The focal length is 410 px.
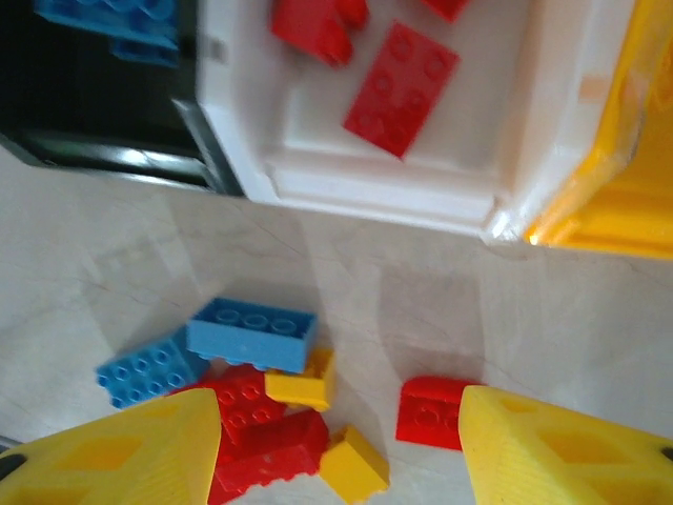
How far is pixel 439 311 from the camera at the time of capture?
0.727ft

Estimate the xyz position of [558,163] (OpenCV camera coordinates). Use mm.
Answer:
(71, -28, 128)

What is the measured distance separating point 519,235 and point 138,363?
216 mm

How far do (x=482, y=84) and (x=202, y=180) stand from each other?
13.3 cm

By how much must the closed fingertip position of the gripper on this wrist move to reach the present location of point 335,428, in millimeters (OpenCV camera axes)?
(1, 73, 162)

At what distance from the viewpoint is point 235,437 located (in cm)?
24.3

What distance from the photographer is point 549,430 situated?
0.226 ft

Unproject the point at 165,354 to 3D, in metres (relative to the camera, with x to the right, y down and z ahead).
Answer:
(-0.095, 0.057, 0.236)

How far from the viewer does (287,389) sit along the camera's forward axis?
0.713 ft

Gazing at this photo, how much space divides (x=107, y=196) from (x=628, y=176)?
262mm

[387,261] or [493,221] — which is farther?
[387,261]

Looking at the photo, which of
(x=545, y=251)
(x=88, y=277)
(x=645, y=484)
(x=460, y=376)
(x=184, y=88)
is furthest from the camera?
(x=88, y=277)

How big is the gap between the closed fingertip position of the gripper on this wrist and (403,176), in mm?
104

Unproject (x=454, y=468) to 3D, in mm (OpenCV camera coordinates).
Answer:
(74, 129, 247)

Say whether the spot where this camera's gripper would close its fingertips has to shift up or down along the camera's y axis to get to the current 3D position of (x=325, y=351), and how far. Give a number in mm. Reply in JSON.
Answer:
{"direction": "down", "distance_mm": 21}

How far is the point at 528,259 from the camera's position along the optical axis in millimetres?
205

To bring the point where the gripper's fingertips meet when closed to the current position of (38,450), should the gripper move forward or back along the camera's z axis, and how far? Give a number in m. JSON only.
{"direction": "back", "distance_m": 0.028}

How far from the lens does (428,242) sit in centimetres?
21.2

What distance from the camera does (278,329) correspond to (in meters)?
0.218

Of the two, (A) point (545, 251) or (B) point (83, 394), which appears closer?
(A) point (545, 251)

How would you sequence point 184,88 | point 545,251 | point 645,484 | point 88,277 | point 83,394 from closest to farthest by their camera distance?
point 645,484, point 184,88, point 545,251, point 88,277, point 83,394

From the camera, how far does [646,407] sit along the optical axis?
215 mm

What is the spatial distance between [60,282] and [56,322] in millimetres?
31

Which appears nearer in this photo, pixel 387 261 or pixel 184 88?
pixel 184 88

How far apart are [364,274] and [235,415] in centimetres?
11.0

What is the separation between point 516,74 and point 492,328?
0.125 metres

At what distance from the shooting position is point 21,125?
0.622 ft
